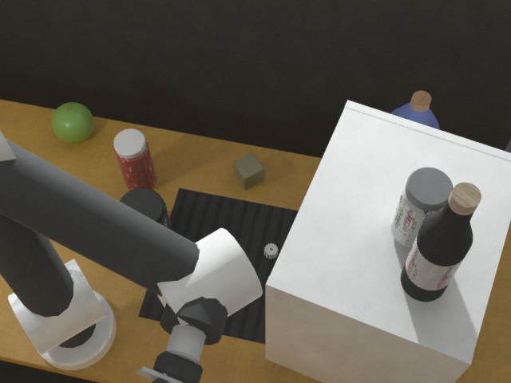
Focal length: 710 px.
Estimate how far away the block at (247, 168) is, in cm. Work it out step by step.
True size ≈ 6.0 cm
Endpoints: (242, 157), (256, 184)
Apparent size = √((256 - 242)² + (184 - 157)²) = 30 px
Distance = focal length × true size / apparent size = 710 × 6.0 / 30 = 142.0 cm
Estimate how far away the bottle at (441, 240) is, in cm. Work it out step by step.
True size ≈ 5.8 cm
Endpoints: (419, 229), (466, 253)
Apparent size = √((466 - 419)² + (253 - 229)²) = 53 px
Distance = focal length × true size / apparent size = 710 × 5.8 / 53 = 77.7 cm
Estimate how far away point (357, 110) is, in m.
1.068
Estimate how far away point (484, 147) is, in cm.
103.3
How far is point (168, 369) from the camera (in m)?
0.870
